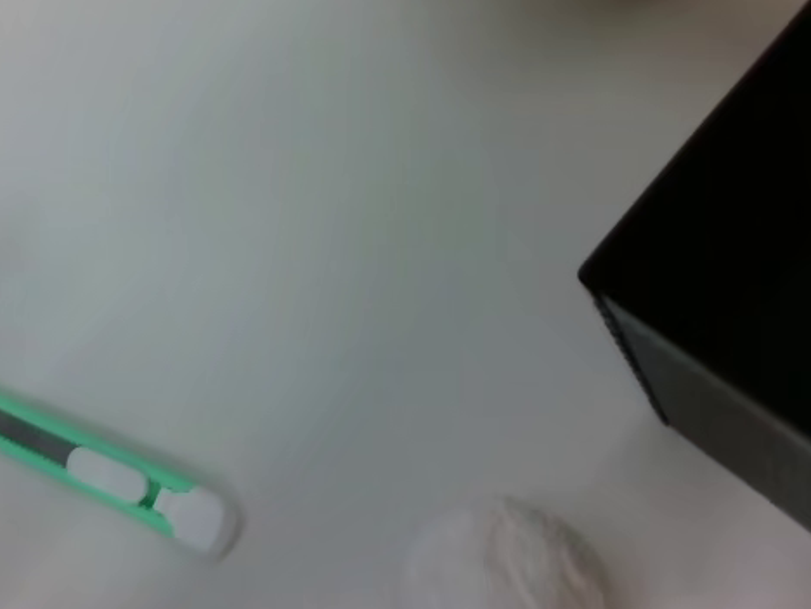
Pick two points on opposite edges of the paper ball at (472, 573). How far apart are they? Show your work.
Physical size: about 4.7 cm
Opposite edges: (402, 573), (602, 573)
Apparent size = 602 - 402 = 200 px
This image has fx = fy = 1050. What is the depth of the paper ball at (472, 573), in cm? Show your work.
Distance from the camera = focal length * physical size / apparent size = 1050 * 4.7 / 200 = 24.7 cm
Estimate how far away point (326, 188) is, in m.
0.310
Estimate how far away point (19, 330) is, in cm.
33.8
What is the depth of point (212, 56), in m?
0.348
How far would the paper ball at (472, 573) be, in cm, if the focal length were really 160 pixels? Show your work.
Distance from the camera = focal length * physical size / apparent size = 160 * 4.7 / 200 = 3.8 cm
